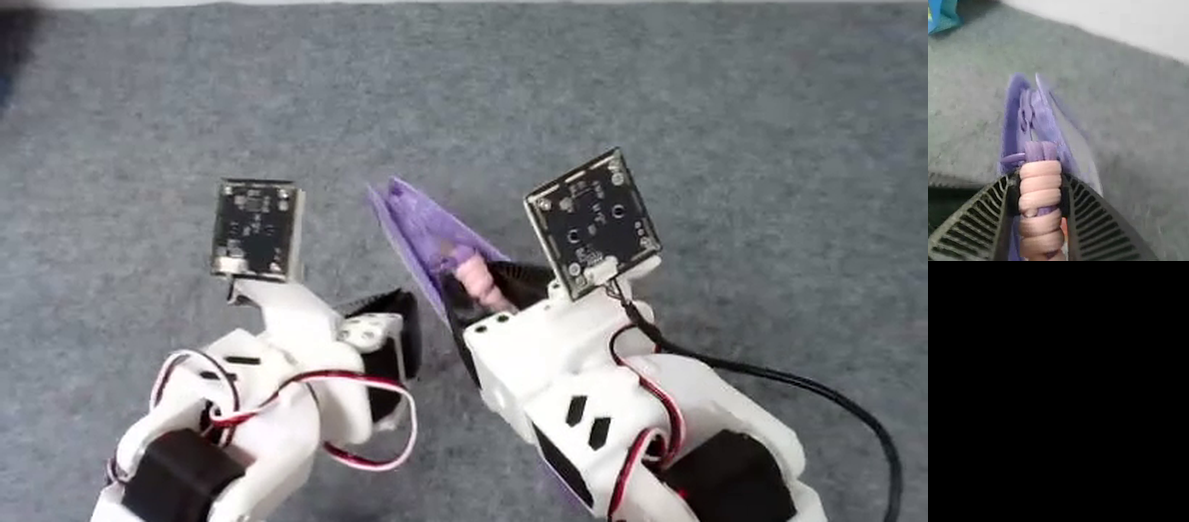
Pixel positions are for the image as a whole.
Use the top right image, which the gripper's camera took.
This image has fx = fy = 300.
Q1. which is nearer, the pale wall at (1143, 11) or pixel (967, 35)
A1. the pale wall at (1143, 11)

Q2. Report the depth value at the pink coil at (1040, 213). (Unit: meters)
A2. around 0.119 m

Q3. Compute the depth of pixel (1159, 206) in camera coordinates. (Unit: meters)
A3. around 0.338 m

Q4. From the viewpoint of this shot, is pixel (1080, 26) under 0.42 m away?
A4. no

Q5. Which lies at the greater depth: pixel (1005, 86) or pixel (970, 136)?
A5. pixel (1005, 86)

